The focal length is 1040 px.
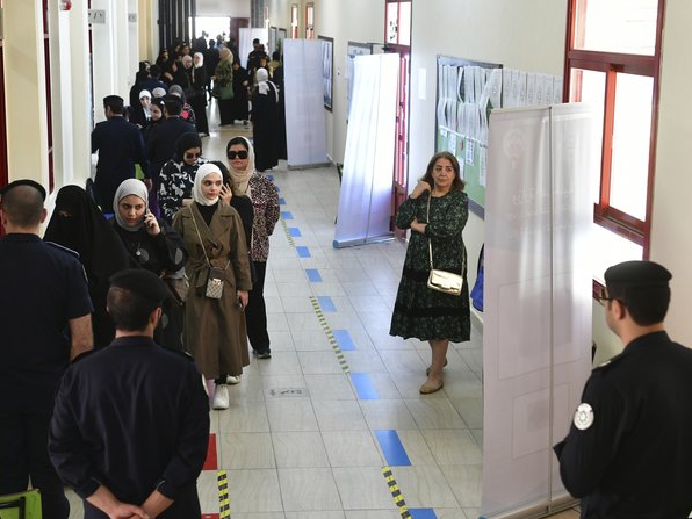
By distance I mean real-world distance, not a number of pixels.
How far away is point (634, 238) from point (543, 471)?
4.71ft

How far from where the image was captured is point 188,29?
102 feet

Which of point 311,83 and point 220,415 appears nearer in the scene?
point 220,415

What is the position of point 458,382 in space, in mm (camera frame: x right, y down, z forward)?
(834, 916, 7775)

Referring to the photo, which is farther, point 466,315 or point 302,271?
point 302,271

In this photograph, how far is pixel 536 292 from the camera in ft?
17.2

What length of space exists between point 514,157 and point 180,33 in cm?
2667

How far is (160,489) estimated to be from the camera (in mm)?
3547

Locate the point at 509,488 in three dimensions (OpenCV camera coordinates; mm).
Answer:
(827, 1160, 5303)

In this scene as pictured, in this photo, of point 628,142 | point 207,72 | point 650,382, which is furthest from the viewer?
point 207,72

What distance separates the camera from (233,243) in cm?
677

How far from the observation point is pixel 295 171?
18.3 meters

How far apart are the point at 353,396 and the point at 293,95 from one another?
10805 mm

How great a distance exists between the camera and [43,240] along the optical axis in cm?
467

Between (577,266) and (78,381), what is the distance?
285 centimetres

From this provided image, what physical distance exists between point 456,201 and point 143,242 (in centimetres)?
226

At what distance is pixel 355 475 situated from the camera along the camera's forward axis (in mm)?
6130

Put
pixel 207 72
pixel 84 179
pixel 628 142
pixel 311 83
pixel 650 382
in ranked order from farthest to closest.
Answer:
1. pixel 207 72
2. pixel 311 83
3. pixel 84 179
4. pixel 628 142
5. pixel 650 382

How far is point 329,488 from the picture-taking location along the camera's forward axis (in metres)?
5.96

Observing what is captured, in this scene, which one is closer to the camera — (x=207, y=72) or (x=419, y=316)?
(x=419, y=316)

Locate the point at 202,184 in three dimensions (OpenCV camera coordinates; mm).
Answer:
(-919, -484, 6668)

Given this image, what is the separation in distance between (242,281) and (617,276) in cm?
390

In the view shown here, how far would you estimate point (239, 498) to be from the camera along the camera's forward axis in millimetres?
5776
